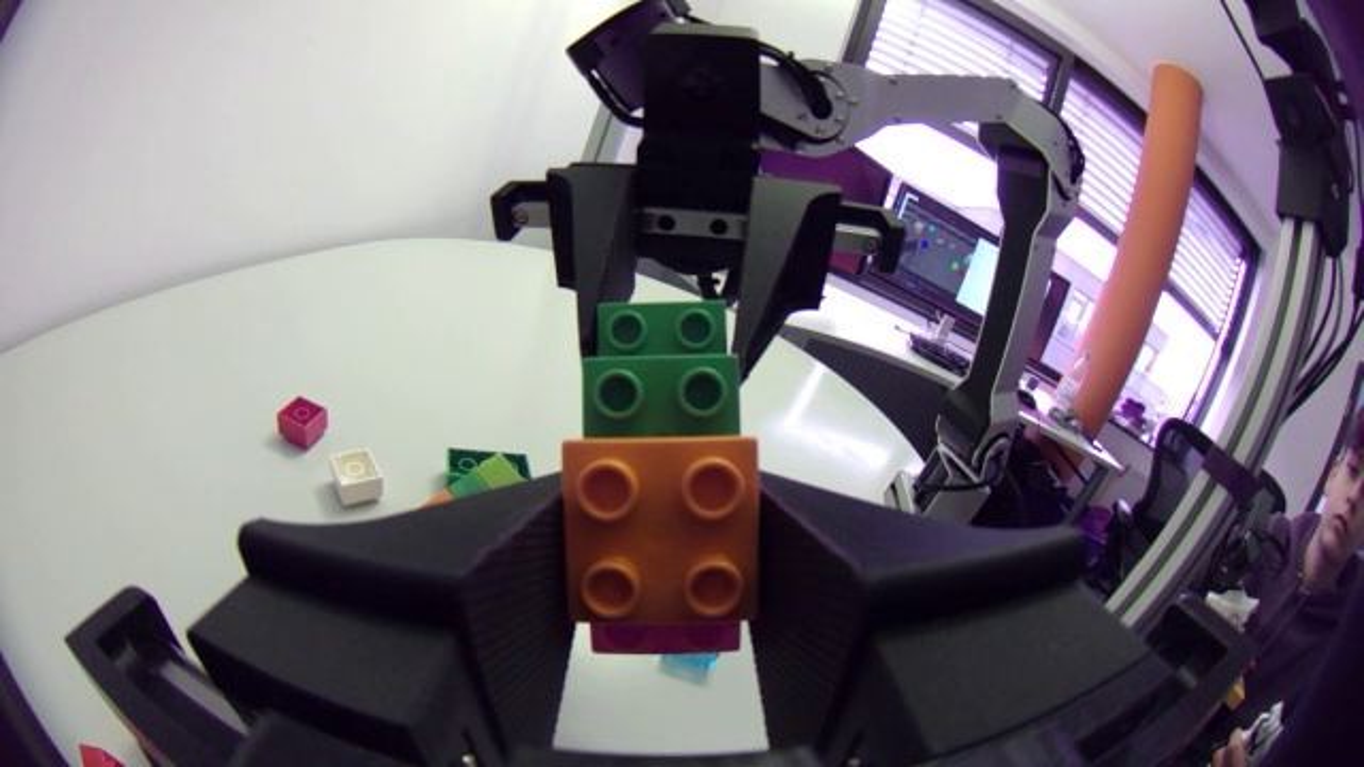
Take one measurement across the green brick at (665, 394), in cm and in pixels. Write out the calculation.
Actual size ≈ 2.9 cm
Edges: (585, 397), (737, 393)
Apparent size = √((737 − 585)² + (397 − 393)²) = 152 px
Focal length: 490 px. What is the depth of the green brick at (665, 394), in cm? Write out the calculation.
Distance from the camera = focal length × actual size ÷ apparent size = 490 × 2.9 ÷ 152 = 9.3 cm
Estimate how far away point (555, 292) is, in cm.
78.1
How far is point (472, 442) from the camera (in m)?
0.382
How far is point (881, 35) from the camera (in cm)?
181.7
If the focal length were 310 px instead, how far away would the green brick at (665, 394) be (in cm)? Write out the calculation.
Distance from the camera = focal length × actual size ÷ apparent size = 310 × 2.9 ÷ 152 = 5.9 cm
